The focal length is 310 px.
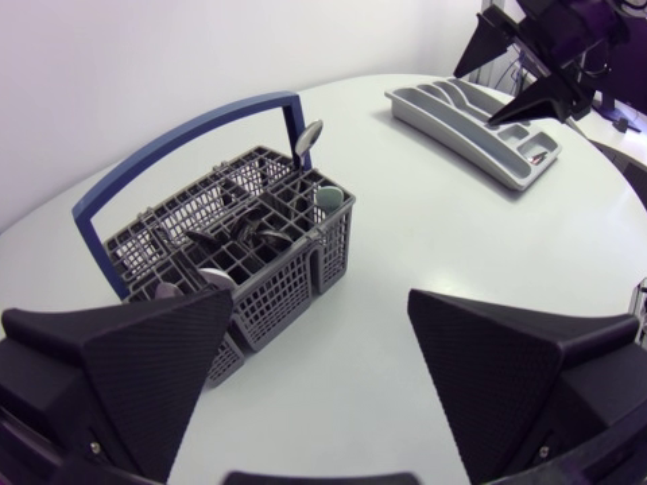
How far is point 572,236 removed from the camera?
1.298 ft

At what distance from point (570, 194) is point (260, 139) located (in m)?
0.649

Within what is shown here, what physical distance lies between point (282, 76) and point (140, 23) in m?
0.389

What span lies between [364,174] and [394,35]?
2.116ft

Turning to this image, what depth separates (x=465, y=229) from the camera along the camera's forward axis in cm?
41.3

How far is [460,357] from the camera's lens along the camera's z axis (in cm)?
7.4

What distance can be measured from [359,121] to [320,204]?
1.386 feet

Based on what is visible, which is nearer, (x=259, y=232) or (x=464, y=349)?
(x=464, y=349)

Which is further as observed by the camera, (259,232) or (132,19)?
(132,19)

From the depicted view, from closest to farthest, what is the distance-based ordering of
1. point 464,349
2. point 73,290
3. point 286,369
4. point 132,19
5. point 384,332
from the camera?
point 464,349 → point 286,369 → point 384,332 → point 73,290 → point 132,19

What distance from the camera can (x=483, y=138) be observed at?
0.531 m

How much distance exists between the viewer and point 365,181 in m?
0.486

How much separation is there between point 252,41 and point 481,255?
64.9 centimetres

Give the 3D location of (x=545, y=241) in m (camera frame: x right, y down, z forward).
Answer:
(0.350, 0.006, 0.392)

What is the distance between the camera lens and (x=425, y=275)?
366mm

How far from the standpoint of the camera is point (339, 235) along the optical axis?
30.7 cm

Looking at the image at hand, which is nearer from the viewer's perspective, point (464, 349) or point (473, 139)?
point (464, 349)

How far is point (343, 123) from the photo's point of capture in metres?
0.614

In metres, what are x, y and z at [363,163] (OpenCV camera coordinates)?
(0.069, -0.136, 0.515)

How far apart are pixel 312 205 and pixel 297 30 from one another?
0.603 m

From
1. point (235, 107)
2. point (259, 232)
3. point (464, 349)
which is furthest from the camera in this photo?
point (259, 232)

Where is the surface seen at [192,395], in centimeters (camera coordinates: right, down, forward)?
(-3.8, 4.5, 7.5)

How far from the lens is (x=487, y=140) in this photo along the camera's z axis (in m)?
0.525
